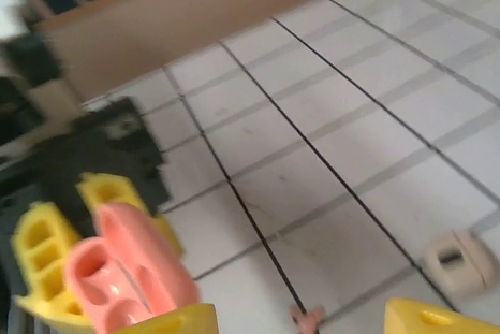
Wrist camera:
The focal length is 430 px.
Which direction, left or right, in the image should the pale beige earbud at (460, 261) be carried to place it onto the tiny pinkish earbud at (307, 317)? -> Left
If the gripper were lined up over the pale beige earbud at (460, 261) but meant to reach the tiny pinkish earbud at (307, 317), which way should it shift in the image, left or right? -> Left
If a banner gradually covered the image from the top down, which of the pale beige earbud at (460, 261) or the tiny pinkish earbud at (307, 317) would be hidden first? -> The pale beige earbud
